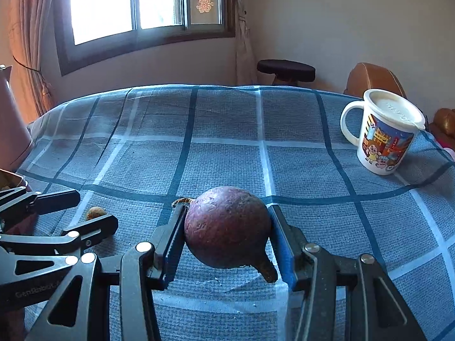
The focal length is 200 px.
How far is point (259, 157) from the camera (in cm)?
24.9
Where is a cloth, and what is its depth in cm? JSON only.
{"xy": [136, 149], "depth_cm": 26.0}
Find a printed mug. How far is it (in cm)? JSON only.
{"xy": [391, 121], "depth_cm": 16.3}
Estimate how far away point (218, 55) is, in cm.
184.1
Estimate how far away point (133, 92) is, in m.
0.32
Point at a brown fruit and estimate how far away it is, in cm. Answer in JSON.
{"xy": [228, 223], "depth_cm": 8.6}
